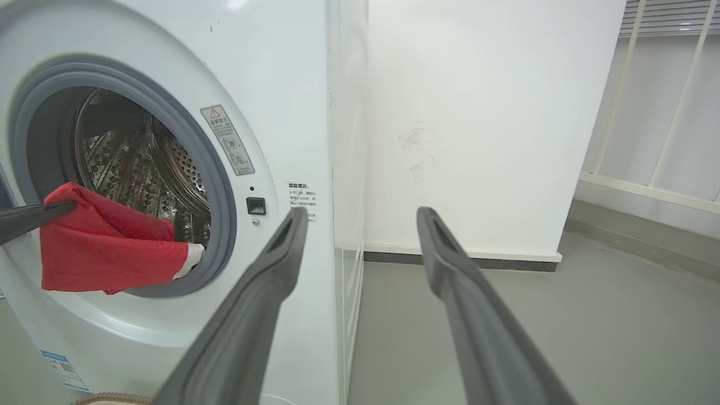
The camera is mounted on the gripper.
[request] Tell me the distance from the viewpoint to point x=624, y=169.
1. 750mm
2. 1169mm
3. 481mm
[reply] 2
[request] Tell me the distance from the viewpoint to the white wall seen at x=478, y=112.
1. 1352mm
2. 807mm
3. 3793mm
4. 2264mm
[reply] 2
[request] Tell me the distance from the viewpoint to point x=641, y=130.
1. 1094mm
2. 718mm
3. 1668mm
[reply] 1
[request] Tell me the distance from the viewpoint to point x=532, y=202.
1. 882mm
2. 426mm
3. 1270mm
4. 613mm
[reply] 1
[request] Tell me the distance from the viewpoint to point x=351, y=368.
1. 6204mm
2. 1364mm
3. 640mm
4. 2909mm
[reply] 3
